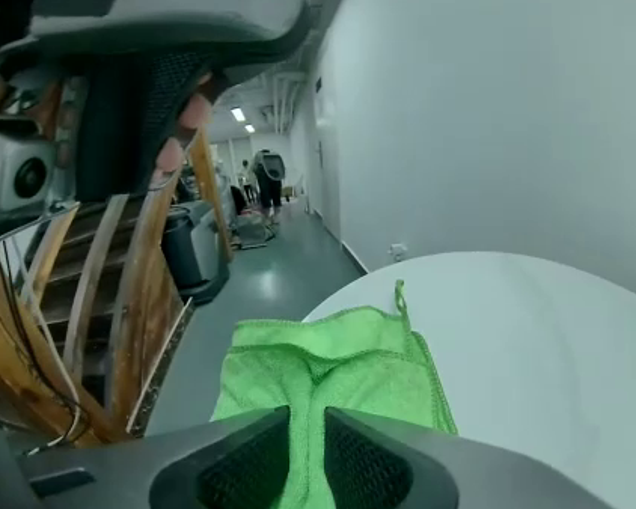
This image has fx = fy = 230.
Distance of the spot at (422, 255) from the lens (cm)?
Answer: 98
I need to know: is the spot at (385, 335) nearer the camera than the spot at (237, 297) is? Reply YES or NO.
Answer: YES
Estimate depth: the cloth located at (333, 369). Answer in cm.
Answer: 12
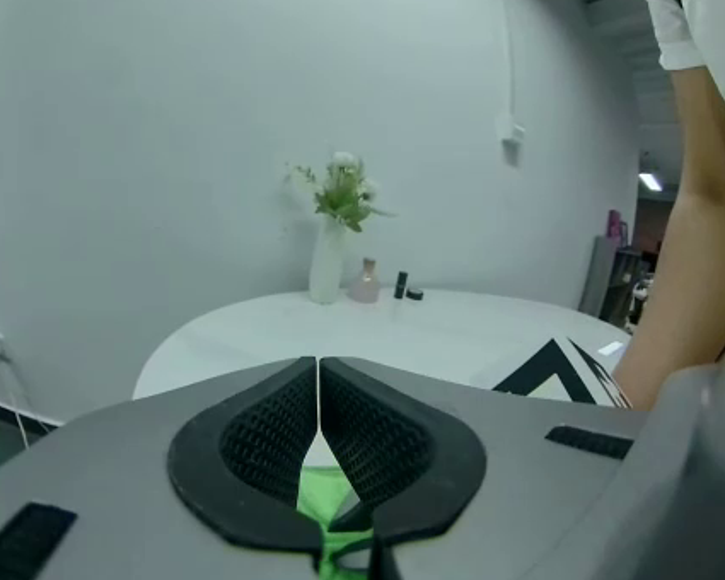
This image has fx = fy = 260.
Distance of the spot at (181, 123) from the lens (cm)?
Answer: 42
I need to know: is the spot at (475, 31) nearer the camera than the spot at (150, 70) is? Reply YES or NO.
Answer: NO
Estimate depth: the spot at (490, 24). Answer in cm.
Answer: 63
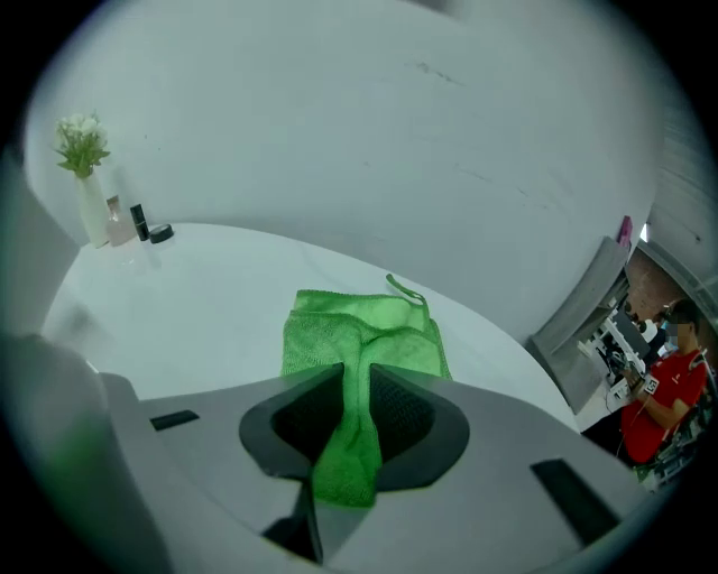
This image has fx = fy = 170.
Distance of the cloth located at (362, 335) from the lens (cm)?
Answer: 13
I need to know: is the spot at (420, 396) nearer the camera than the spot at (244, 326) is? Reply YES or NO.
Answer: YES
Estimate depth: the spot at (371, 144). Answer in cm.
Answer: 23
